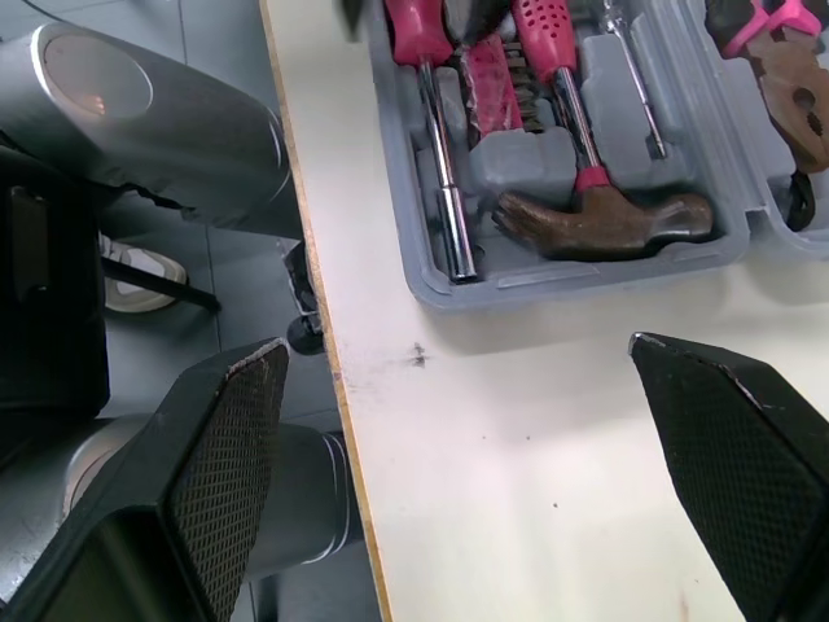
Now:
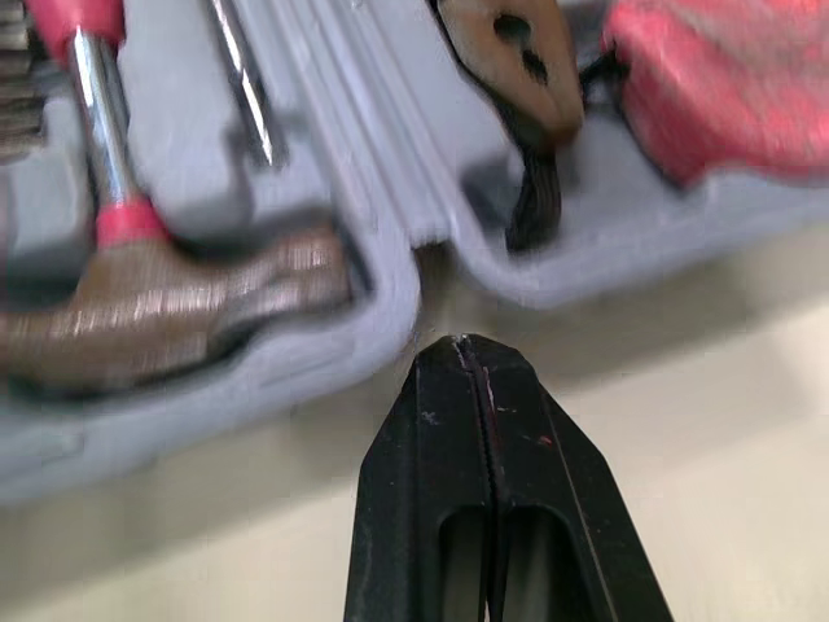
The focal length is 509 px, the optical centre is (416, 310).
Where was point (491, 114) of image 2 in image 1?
[787, 148]
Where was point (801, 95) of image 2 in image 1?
out of view
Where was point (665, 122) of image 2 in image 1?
out of view
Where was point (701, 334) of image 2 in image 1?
out of view
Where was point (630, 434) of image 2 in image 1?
out of view
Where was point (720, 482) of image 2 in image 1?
out of view
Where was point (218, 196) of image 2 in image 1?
[642, 170]
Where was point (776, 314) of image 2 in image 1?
out of view
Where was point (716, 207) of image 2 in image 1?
out of view
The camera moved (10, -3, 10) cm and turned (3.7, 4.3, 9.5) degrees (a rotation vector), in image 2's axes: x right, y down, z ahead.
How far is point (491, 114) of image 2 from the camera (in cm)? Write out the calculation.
Same point in image 1: (787, 148)
Lens distortion: small
With the camera's turn undone = (787, 148) rotated by (-3.7, -4.3, -9.5) degrees = (698, 138)
Disparity in x = 698 − 491 = 207 px
Pixels from centre = 698 − 416 = 282 px
Depth = (focal length × move right − pixels from centre × move ahead) / disparity = (509 × 10 − 282 × 10) / 207 = (5090 − 2820) / 207 = 2270 / 207 = 11.0 cm
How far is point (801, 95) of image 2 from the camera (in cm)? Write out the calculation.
Same point in image 1: out of view, so can't triangulate
Depth ≈ 9.6 cm
